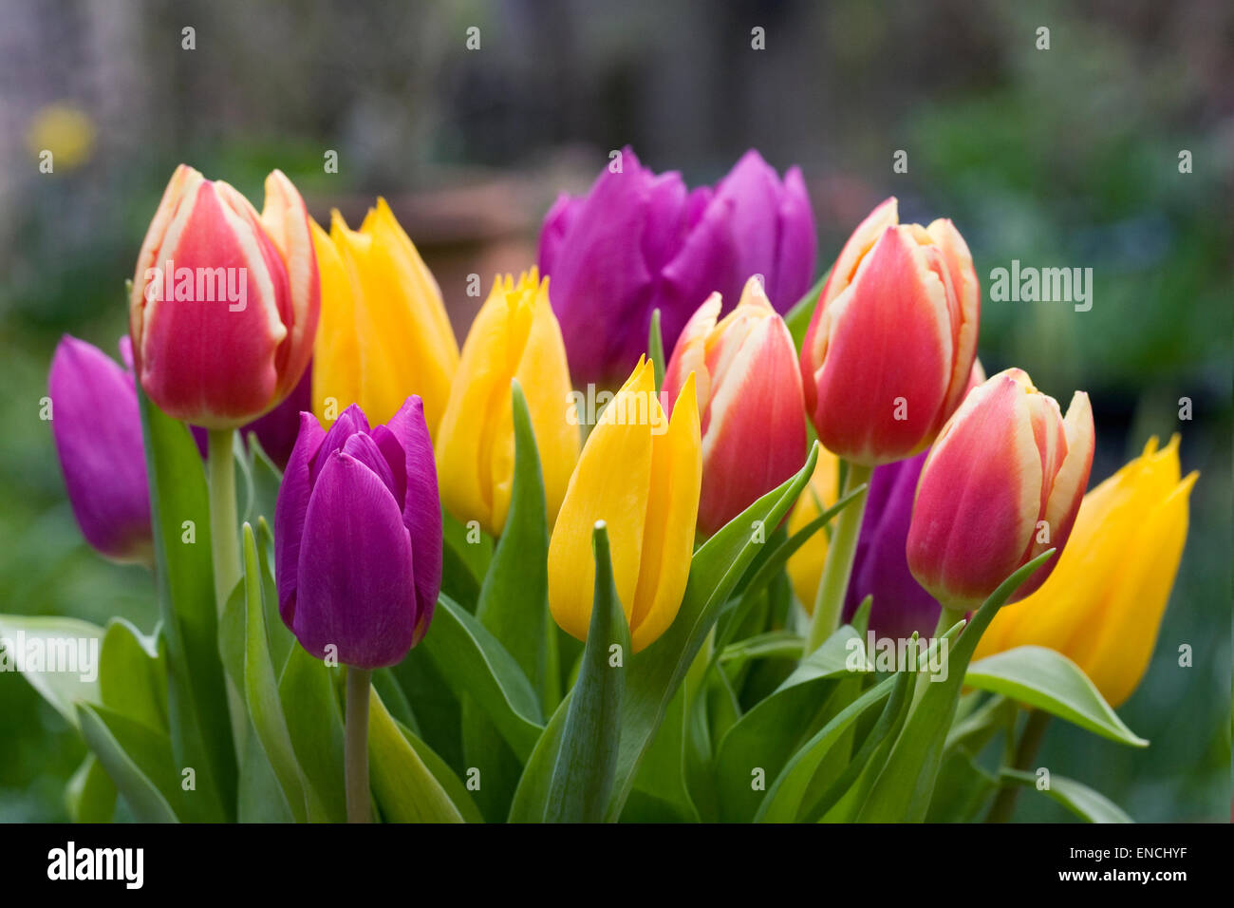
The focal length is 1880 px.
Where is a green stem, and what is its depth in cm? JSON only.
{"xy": [226, 553], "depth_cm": 59.5}
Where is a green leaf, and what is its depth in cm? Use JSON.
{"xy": [189, 608], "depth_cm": 61.4}
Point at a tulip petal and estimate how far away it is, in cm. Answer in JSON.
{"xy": [605, 504], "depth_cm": 51.4}
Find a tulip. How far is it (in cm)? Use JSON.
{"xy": [632, 510], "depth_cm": 51.4}
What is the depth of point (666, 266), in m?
0.63
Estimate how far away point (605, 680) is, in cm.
51.7
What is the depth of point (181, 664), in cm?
61.0
